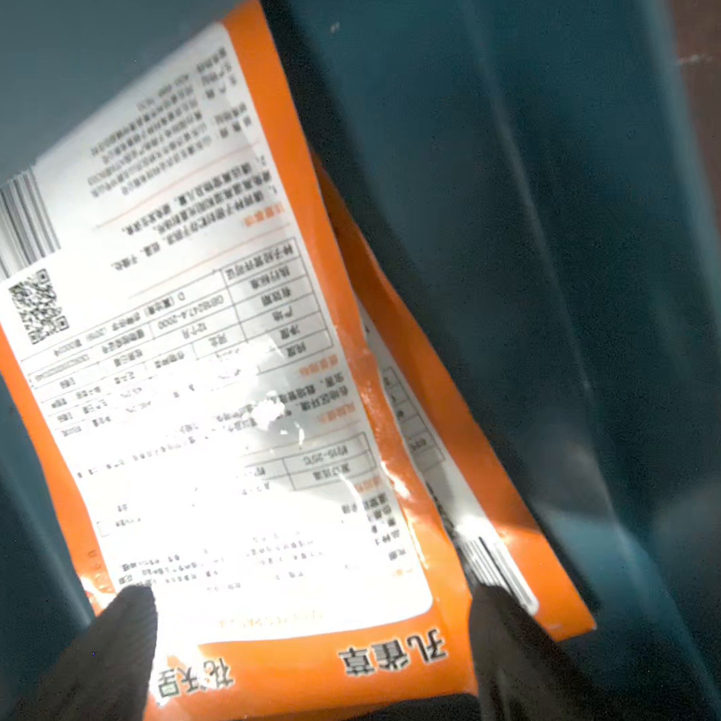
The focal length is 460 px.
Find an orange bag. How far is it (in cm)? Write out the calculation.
Position in the image: (146, 268)
Edge pixels: (89, 119), (300, 710)
Size in the image = sqrt((300 - 89)^2 + (710 - 119)^2) = 628 px
Real size ≈ 17.2 cm
Distance from the camera = focal length * real size / size in the image = 460 * 17.2 / 628 = 12.6 cm
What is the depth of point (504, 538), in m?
0.12
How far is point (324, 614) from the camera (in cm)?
13.6
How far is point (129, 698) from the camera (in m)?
0.08
